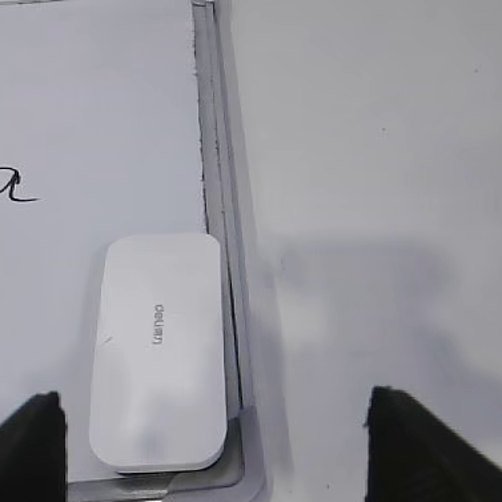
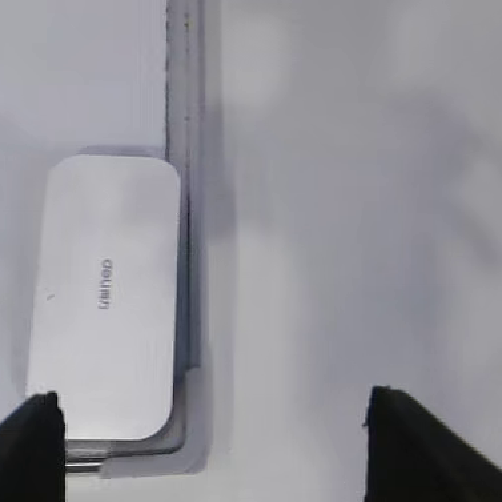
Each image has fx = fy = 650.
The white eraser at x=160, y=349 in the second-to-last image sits 31 cm from the camera.
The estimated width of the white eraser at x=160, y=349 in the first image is 6 cm.
